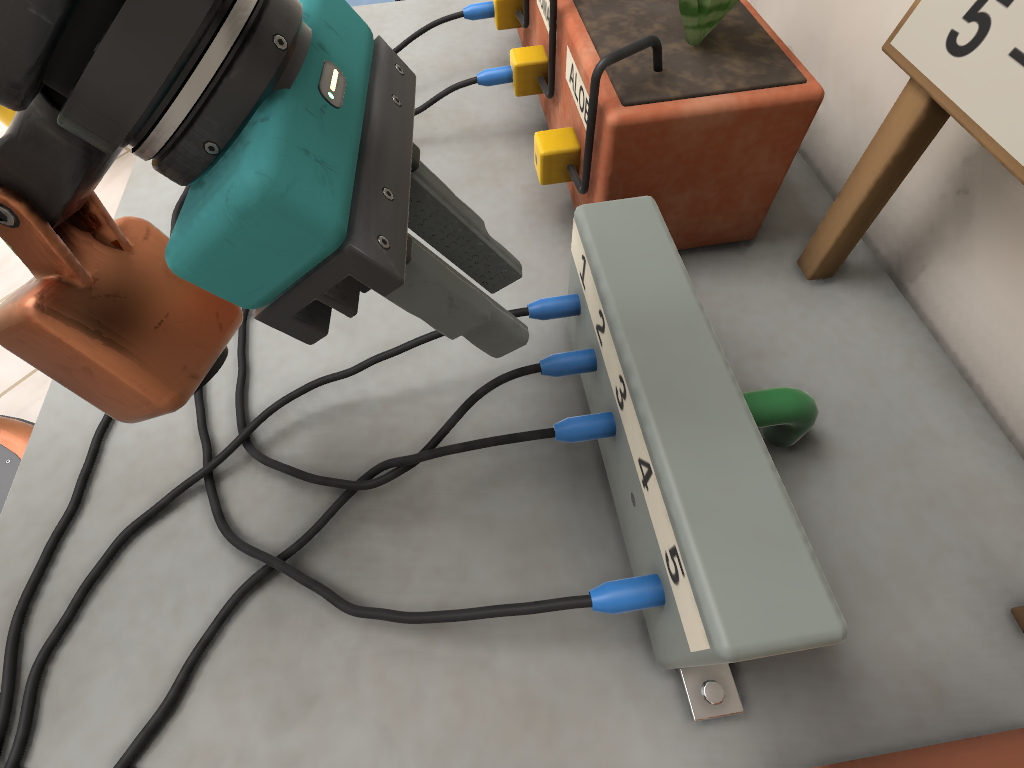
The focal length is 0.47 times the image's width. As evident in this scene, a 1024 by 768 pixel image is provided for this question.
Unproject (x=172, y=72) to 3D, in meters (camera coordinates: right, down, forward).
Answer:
(-0.079, -0.072, 0.116)

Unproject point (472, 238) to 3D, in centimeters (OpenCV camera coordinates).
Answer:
(-1.8, -6.5, 22.3)

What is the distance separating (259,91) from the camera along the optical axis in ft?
0.41

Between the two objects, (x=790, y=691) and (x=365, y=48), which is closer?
(x=365, y=48)

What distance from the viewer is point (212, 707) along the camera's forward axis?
24.2cm

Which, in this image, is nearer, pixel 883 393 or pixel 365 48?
pixel 365 48

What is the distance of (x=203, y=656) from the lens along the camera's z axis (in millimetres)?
254

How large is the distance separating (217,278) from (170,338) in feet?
0.30

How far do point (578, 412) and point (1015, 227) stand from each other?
10.42 inches

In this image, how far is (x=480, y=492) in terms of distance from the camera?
29.2 centimetres

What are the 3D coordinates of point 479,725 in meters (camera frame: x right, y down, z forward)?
(-0.015, 0.160, 0.234)

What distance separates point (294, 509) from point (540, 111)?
419 millimetres

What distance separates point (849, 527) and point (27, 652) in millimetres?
439

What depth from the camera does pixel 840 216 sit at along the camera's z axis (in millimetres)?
320

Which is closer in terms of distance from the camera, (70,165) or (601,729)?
(70,165)

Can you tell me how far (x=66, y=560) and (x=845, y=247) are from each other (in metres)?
0.52

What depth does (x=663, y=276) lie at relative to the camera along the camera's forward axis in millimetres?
239

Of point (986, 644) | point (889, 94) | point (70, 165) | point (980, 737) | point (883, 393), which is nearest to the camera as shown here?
point (70, 165)

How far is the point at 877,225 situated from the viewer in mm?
374

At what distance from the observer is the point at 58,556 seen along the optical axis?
0.28 metres

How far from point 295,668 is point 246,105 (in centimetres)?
24.9

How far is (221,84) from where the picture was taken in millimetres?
122

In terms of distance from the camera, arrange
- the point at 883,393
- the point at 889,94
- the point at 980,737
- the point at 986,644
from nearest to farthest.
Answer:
the point at 980,737 < the point at 986,644 < the point at 883,393 < the point at 889,94
